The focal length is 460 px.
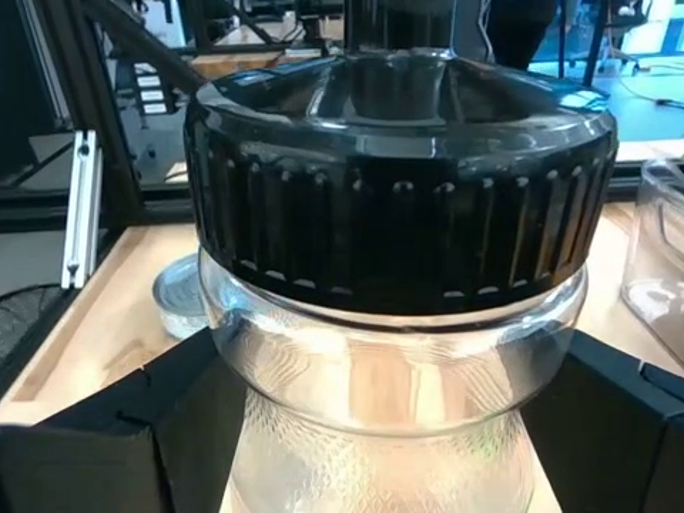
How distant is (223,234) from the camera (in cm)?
6.1

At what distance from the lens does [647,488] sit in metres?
0.062

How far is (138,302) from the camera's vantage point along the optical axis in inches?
15.33

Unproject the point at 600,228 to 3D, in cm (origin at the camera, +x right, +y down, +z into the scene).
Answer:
(26.2, -2.8, 46.5)

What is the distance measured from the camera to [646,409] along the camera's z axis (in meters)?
0.062

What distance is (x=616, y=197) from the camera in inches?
20.02

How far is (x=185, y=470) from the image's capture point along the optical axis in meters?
0.069

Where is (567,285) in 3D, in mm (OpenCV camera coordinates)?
(32, 4, 66)

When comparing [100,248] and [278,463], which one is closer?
[278,463]

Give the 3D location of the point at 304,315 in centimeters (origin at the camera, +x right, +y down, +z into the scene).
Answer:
(-0.5, 0.8, 6.1)

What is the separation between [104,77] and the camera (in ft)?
1.404

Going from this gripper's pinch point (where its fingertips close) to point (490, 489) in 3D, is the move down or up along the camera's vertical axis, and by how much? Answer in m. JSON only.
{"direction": "down", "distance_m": 0.024}

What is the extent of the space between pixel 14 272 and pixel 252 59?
1.468m

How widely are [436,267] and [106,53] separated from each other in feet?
1.569

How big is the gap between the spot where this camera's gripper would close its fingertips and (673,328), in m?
0.300

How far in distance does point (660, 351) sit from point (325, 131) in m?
0.358

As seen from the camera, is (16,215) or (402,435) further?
(16,215)

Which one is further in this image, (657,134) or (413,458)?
(657,134)

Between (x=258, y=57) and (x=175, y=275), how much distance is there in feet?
3.995

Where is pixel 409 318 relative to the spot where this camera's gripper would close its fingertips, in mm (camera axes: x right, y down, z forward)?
(-3, -10, -52)

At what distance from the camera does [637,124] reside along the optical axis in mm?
3227

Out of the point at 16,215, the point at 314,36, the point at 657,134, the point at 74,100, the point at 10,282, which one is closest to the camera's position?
the point at 74,100

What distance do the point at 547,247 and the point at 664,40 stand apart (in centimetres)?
528.6

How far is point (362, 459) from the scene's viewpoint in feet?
0.234

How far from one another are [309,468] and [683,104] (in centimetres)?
447.6

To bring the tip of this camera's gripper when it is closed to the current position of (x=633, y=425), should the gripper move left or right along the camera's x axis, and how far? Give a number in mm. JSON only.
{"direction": "right", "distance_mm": 30}

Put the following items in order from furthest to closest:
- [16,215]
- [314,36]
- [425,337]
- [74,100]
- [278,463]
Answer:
1. [314,36]
2. [16,215]
3. [74,100]
4. [278,463]
5. [425,337]
